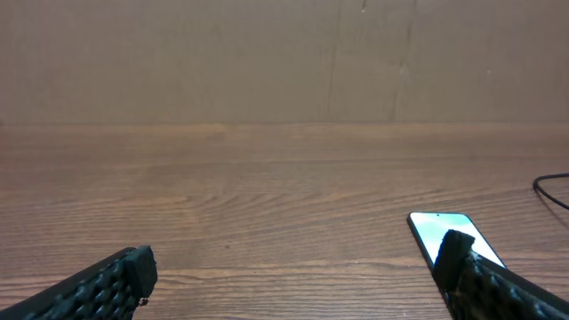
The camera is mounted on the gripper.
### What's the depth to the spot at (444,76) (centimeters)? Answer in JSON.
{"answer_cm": 60.0}

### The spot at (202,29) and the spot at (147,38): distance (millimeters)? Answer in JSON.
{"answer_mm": 101}

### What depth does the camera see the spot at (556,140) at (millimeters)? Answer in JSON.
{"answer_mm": 582}

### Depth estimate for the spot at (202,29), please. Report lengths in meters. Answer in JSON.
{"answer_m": 0.519}

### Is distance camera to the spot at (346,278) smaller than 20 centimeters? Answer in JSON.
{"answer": false}

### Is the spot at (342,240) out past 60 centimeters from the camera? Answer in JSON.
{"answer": false}

